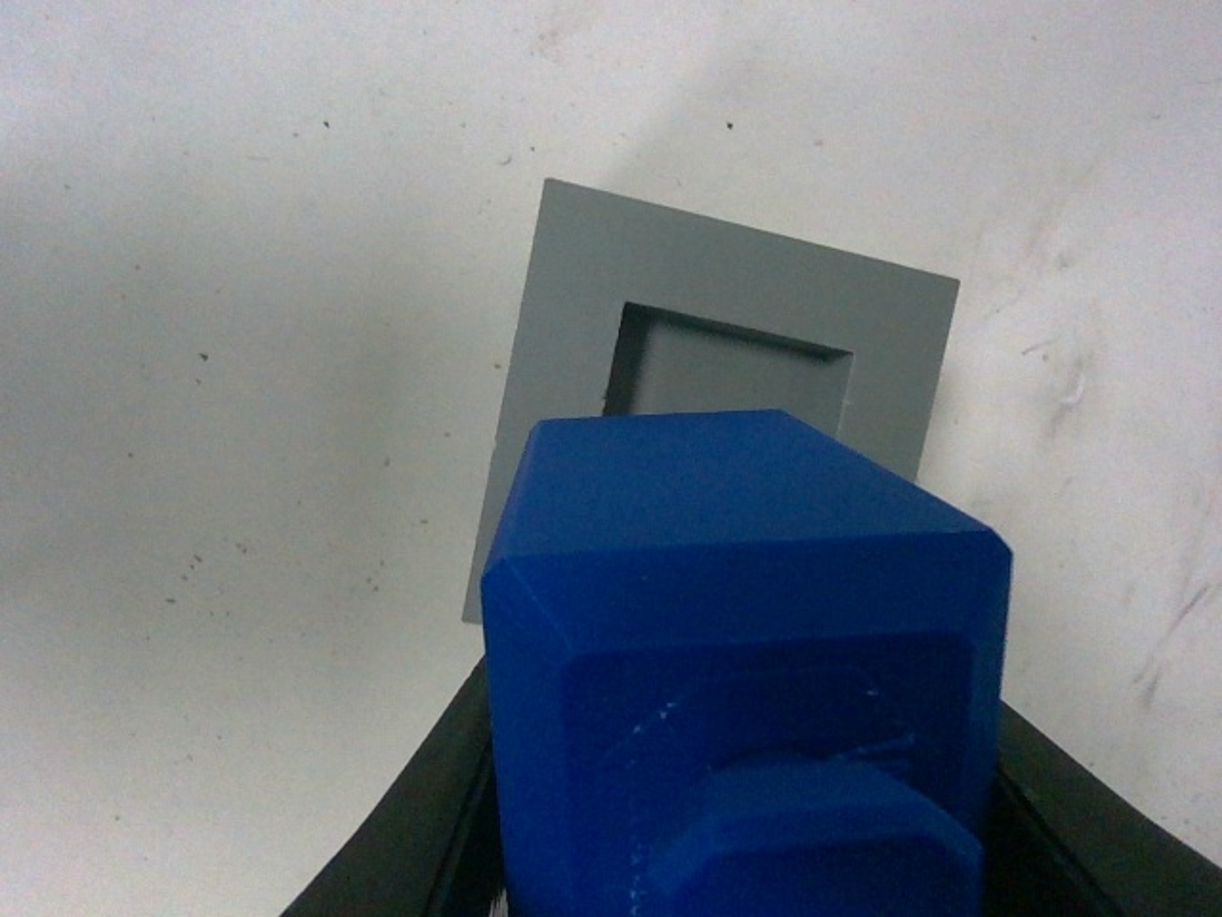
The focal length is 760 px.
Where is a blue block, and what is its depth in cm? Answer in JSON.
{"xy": [745, 631], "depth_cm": 6.0}
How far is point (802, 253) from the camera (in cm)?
15.9
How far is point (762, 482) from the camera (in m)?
0.086
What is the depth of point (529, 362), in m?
0.156
